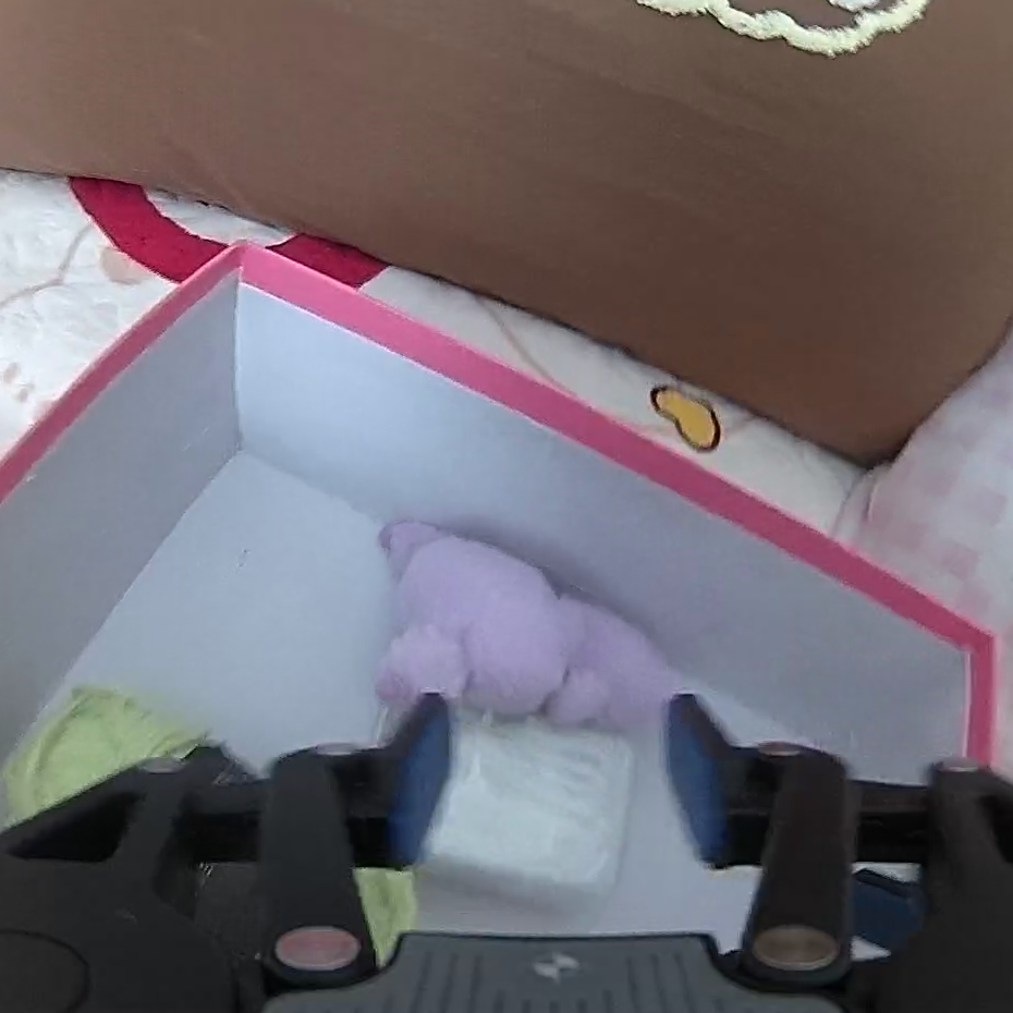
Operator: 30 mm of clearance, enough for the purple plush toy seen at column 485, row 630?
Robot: no
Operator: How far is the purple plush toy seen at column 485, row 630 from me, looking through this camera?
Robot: 250 mm
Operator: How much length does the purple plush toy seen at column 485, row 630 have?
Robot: 86 mm
